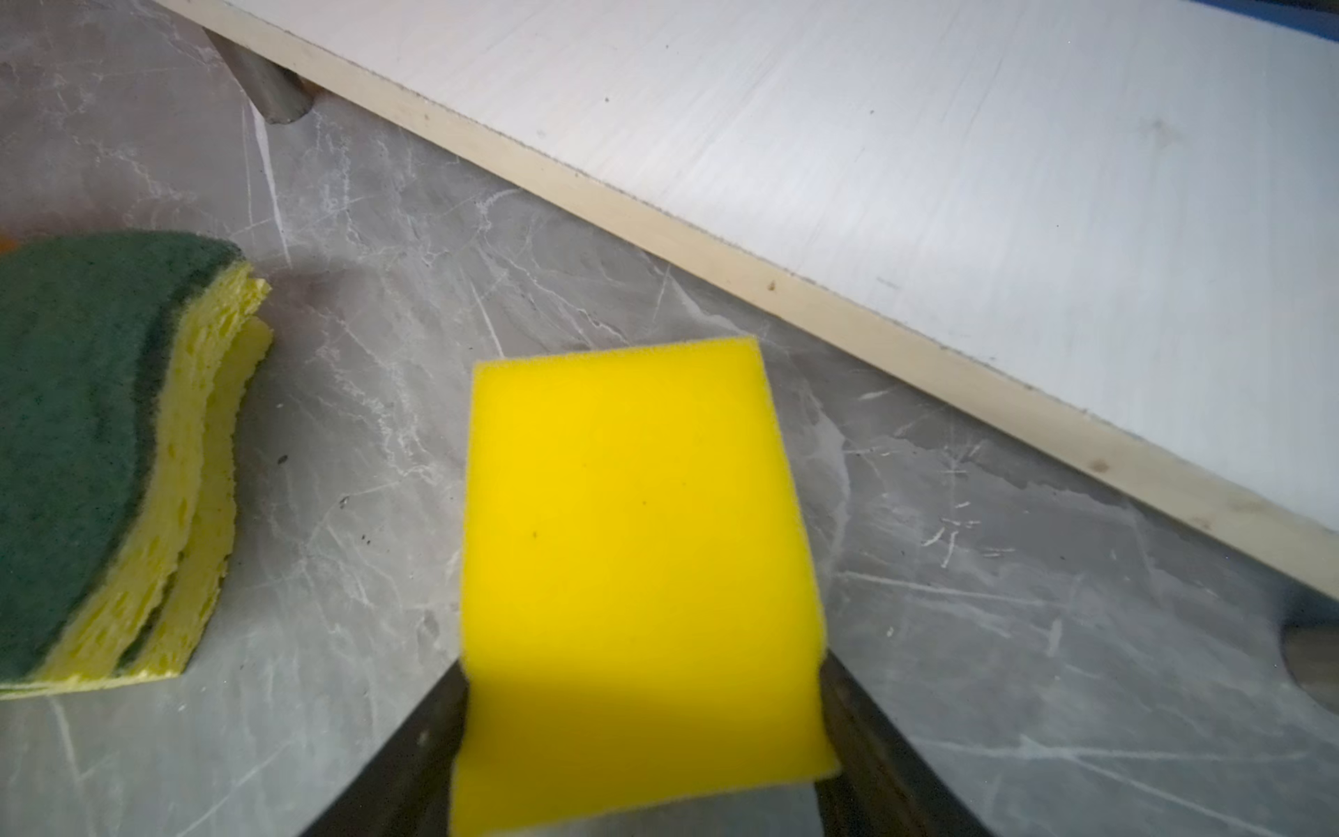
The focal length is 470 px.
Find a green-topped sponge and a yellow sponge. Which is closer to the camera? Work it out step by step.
Green-topped sponge: pixel (132, 335), depth ~ 12.1 cm
Yellow sponge: pixel (644, 643), depth ~ 8.7 cm
Depths: 8.7 < 12.1
Closer: yellow sponge
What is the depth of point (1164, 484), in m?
0.101
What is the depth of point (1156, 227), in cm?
12.4
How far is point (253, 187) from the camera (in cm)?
22.0
